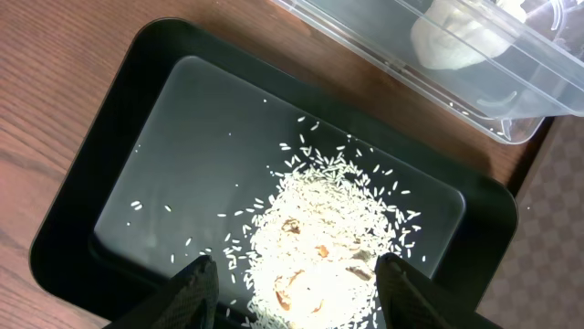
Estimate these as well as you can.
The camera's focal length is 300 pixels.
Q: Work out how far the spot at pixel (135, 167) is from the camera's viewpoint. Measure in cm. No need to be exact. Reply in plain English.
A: 22 cm.
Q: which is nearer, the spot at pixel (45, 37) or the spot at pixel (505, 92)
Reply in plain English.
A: The spot at pixel (505, 92) is nearer the lens.
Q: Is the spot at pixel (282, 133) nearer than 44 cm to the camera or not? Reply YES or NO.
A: YES
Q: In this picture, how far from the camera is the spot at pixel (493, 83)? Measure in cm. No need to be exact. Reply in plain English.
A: The camera is 18 cm from the spot at pixel (493, 83).
